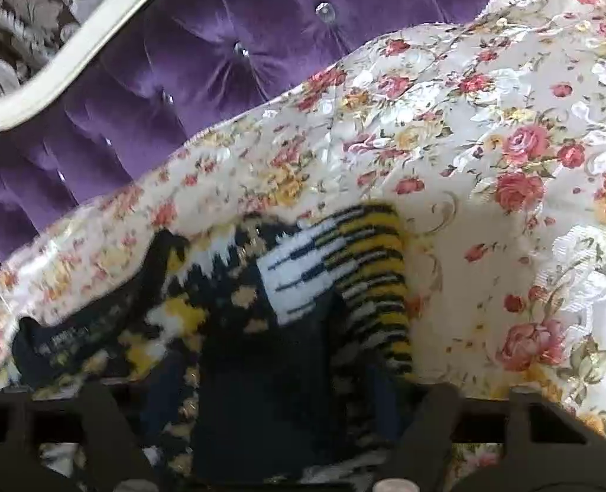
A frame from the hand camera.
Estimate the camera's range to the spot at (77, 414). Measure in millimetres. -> 75 mm.
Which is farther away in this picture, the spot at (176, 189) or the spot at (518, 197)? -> The spot at (176, 189) is further.
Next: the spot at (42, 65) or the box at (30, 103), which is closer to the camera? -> The camera can't see the box from here.
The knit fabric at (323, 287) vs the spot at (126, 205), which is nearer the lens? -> The knit fabric at (323, 287) is closer.
